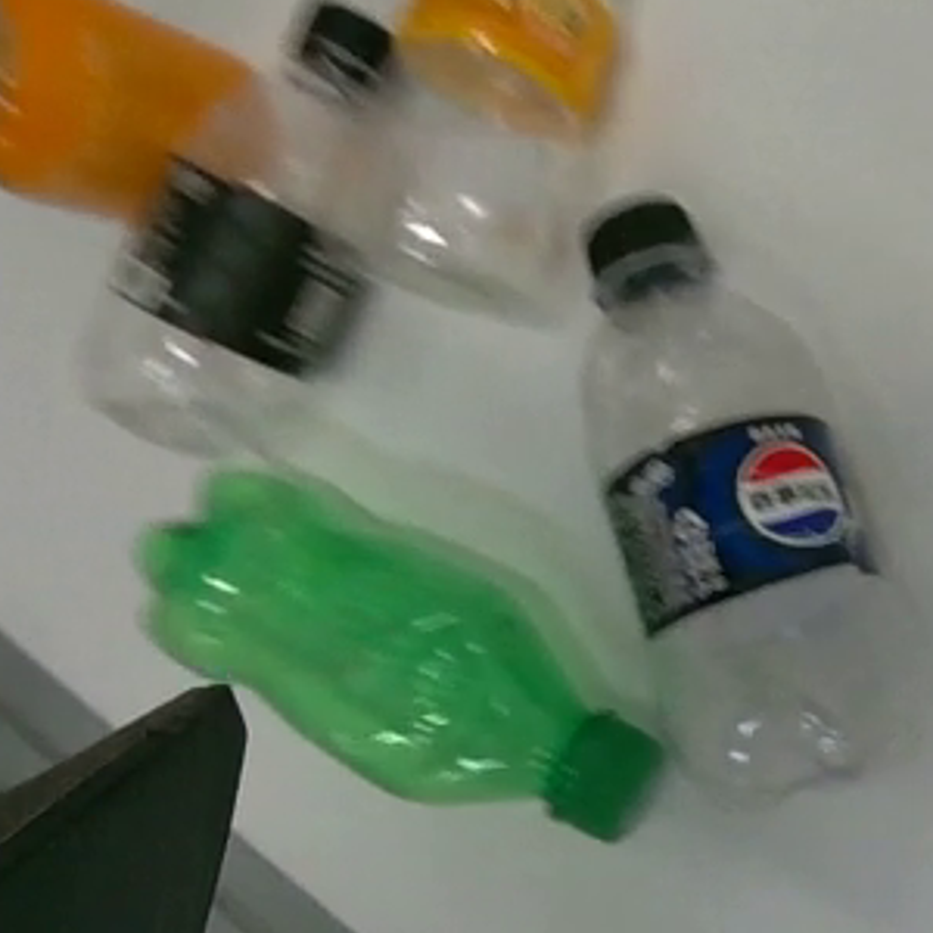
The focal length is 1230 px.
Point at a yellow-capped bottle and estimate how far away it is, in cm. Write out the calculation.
Location: (514, 17)
Endpoints: (400, 22), (622, 47)
Size in the image = √((622 - 400)² + (47 - 22)²) = 223 px
Real size ≈ 5.7 cm
Depth = focal length · real size / size in the image = 1230 · 5.7 / 223 = 31.4 cm
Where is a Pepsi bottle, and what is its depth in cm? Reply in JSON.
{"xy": [782, 639], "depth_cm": 26.7}
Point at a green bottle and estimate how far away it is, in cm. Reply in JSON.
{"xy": [384, 639], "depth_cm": 31.9}
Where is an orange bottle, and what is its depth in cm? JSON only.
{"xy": [57, 88], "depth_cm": 32.1}
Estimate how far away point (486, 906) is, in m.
0.365
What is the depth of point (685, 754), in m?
0.283
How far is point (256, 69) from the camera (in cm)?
39.2
